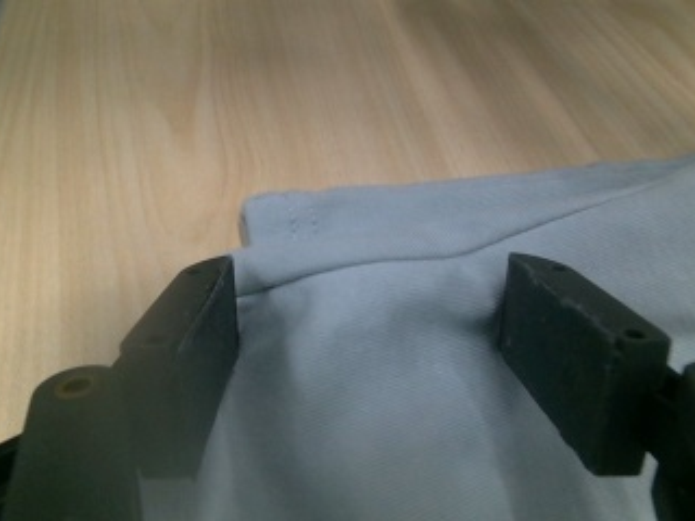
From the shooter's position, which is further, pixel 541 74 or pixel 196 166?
pixel 541 74

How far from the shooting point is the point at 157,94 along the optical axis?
0.16m

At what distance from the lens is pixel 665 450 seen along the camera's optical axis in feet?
0.20

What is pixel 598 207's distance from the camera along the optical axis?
10.2cm

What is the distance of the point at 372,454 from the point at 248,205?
74mm

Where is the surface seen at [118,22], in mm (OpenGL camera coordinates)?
(-90, 94, -181)

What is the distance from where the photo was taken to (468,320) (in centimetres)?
9.3

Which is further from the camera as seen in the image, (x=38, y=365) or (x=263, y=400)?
(x=38, y=365)

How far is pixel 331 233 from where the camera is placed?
0.12m

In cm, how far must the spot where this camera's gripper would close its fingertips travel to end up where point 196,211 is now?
5.5

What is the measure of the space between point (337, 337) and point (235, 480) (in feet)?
0.10

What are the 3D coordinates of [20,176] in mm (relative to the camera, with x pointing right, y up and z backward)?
(-101, 26, -140)

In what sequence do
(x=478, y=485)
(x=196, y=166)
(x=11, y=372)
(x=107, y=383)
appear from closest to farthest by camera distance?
(x=107, y=383), (x=478, y=485), (x=11, y=372), (x=196, y=166)

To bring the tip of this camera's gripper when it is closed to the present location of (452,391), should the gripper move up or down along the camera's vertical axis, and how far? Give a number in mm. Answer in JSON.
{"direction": "down", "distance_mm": 18}

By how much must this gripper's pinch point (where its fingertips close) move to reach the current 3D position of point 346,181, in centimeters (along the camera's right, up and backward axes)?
(-0.4, 2.9, -2.5)

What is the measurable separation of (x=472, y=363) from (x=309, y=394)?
0.03 meters

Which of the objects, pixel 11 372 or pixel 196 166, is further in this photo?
pixel 196 166

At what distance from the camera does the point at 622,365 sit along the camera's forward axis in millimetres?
64

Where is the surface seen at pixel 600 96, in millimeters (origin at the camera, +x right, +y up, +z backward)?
(83, 54, -157)

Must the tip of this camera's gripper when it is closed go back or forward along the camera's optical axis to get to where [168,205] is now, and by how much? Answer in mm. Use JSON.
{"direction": "forward", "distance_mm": 21}

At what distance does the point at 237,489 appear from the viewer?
8.2 centimetres

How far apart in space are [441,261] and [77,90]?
143 millimetres

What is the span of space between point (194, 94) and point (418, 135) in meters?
0.08

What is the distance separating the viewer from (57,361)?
11.0cm

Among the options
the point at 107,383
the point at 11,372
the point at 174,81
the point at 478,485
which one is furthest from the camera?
the point at 174,81

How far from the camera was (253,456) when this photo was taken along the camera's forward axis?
0.08m

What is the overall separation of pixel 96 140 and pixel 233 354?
10.0 cm
